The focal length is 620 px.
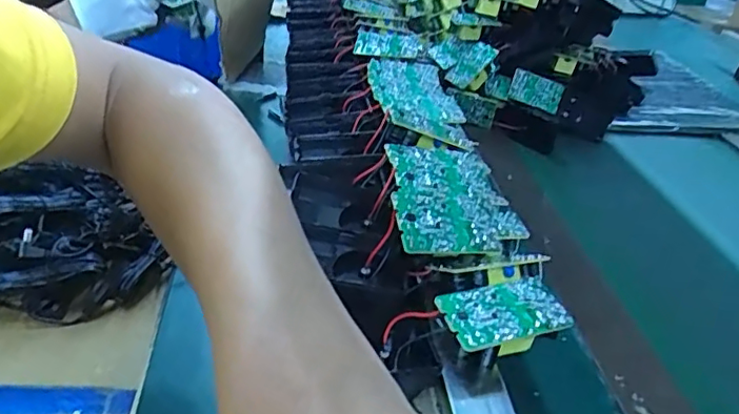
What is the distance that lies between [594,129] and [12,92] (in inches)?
24.86

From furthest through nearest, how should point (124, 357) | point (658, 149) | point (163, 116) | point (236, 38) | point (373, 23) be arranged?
point (236, 38) → point (658, 149) → point (373, 23) → point (124, 357) → point (163, 116)

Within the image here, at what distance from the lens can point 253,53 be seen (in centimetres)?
90.7

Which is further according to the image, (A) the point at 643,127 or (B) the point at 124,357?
(A) the point at 643,127

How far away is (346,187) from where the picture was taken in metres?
0.382

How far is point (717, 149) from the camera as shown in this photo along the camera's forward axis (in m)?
0.754

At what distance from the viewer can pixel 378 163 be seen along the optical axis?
404 mm

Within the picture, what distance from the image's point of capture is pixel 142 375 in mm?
392

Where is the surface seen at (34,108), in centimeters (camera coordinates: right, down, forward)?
(-14.5, -4.3, 26.7)

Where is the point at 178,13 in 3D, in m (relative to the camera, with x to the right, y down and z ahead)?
(-0.268, -0.272, 0.863)

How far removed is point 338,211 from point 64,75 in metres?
0.173

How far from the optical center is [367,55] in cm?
59.9

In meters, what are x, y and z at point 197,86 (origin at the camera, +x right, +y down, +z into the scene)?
(-0.087, -0.061, 0.311)

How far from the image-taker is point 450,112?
1.551 feet

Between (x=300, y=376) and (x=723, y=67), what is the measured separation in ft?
3.508

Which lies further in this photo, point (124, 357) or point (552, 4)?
point (552, 4)

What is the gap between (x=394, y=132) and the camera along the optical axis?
432 mm

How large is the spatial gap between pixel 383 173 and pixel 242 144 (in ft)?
0.470

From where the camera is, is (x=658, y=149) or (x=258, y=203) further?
(x=658, y=149)

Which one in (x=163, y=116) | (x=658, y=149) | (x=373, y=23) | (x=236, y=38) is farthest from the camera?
(x=236, y=38)

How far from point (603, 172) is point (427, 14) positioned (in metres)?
0.341

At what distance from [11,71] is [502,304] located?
252 mm

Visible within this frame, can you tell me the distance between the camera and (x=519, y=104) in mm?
707
